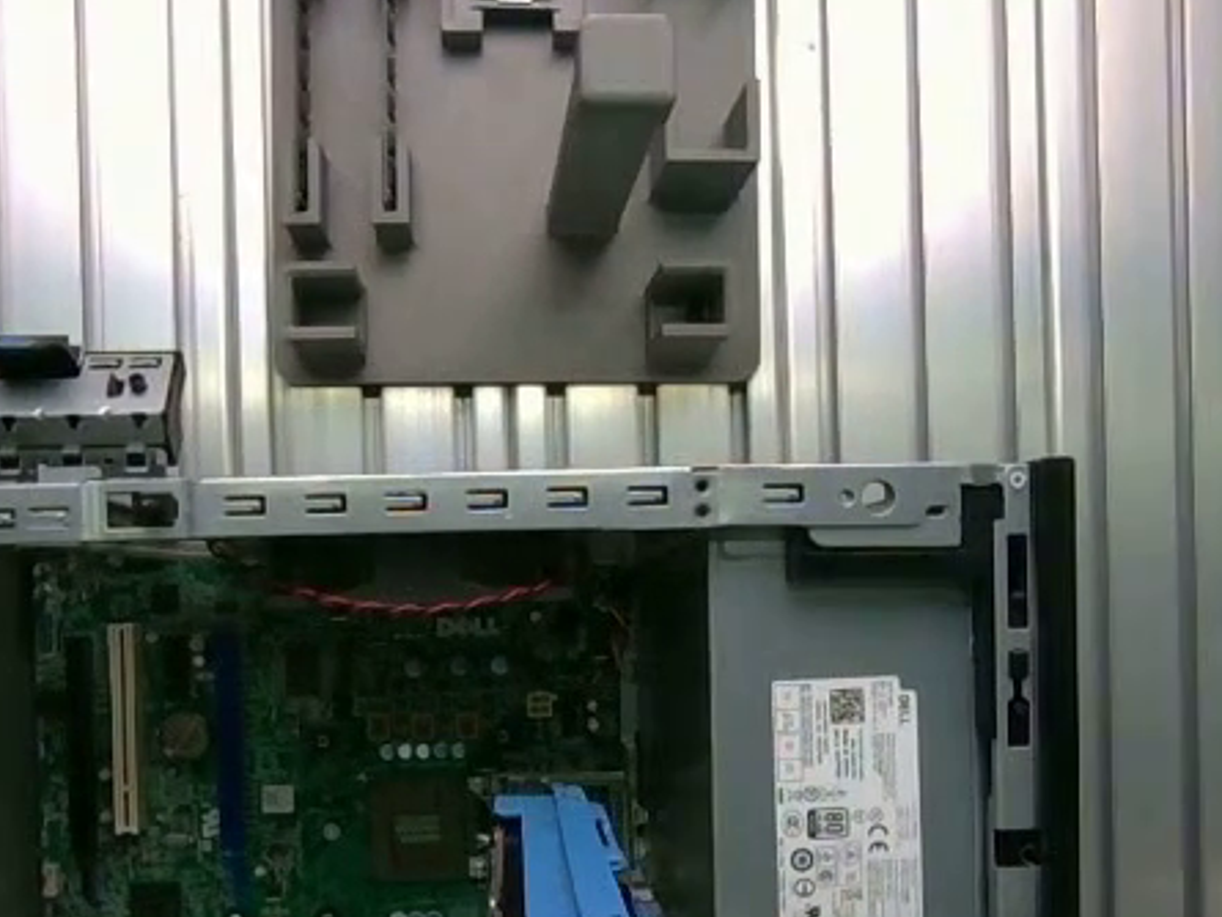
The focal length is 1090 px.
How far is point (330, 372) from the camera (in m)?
0.465
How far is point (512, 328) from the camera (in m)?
0.466
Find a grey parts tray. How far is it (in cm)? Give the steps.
Pixel: (517, 127)
Edge pixels: (278, 166), (756, 166)
Span in pixels = 756 - 278 = 478 px
True span ~ 19.5 cm
Depth = focal length * true span / span in pixels = 1090 * 19.5 / 478 = 44.5 cm
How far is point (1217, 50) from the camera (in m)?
0.479
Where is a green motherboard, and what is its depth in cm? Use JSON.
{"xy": [278, 764], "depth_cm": 45.2}
